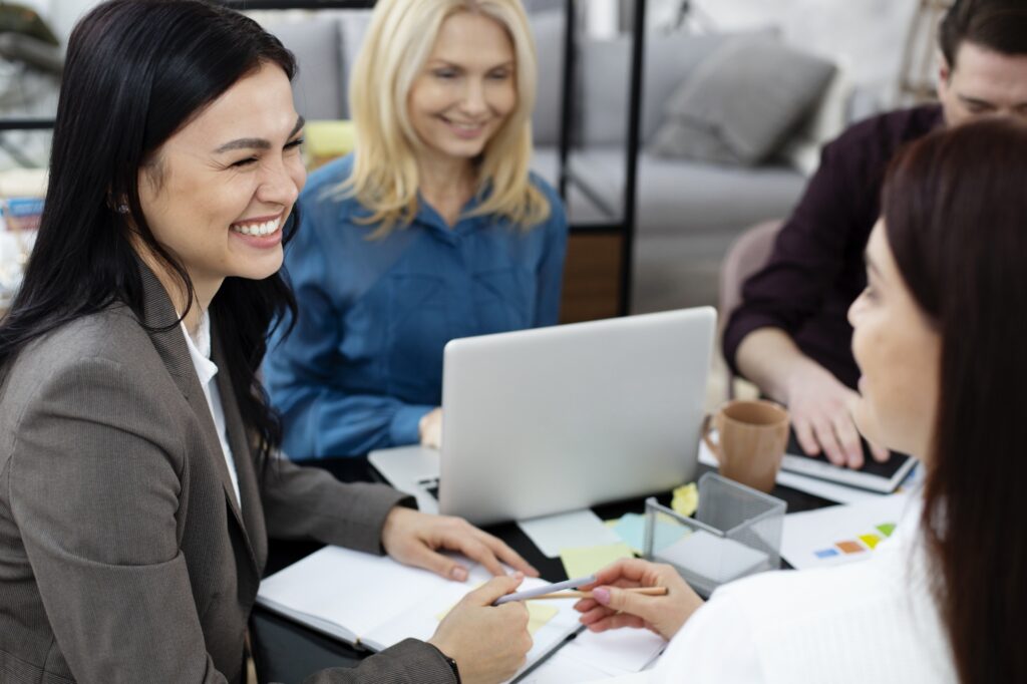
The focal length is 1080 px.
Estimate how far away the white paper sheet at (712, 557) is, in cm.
130.0
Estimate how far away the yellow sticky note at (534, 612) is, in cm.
123.5
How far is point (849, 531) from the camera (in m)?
1.433
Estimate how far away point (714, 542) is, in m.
1.307
